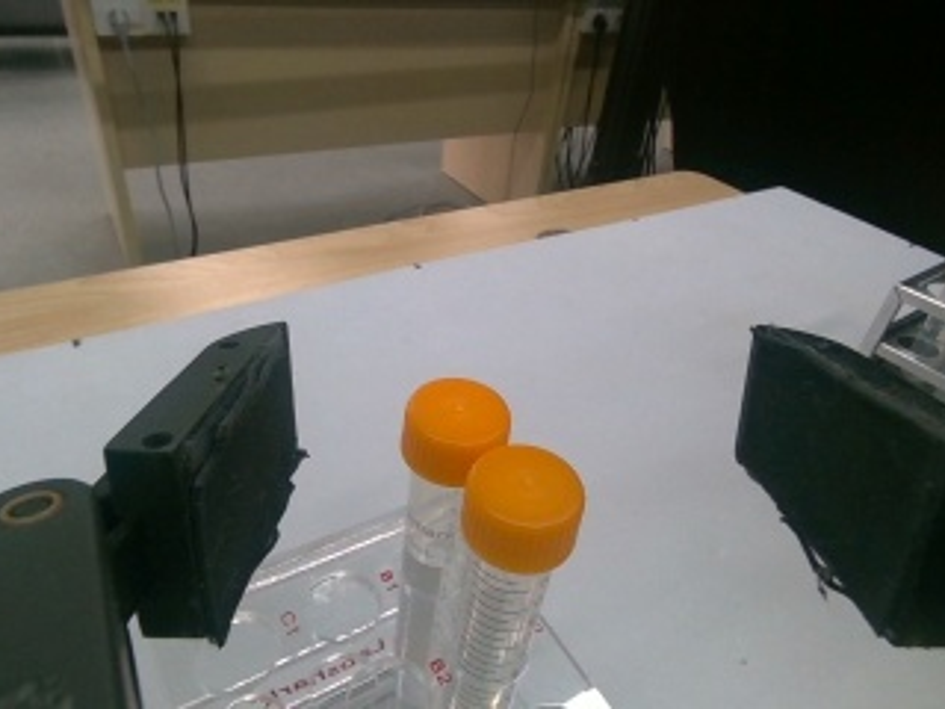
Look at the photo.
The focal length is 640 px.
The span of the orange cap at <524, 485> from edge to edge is 2.0 centimetres.
